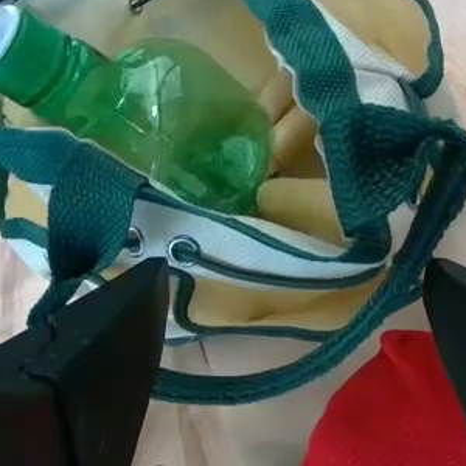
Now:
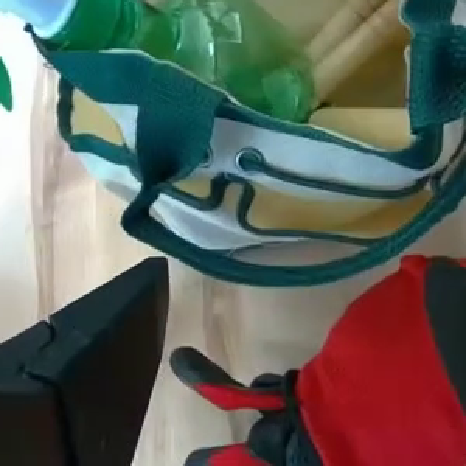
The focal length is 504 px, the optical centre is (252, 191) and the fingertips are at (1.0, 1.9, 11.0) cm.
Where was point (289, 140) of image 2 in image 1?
[221, 229]
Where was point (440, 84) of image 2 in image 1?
[364, 172]
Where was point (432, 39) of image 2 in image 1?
[342, 124]
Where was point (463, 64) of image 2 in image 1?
[387, 144]
